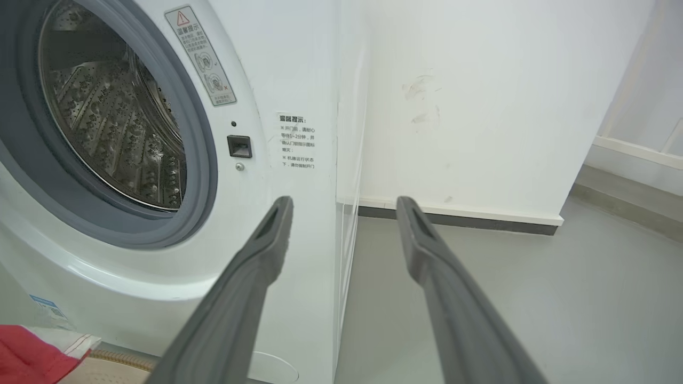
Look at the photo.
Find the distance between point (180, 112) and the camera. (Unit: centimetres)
It's about 25.1 centimetres away.

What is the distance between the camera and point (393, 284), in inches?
The depth is 28.2 inches.

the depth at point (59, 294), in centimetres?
It's about 44.6 centimetres away.

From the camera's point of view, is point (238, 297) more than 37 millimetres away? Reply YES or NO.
YES

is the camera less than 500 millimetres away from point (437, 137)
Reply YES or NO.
NO

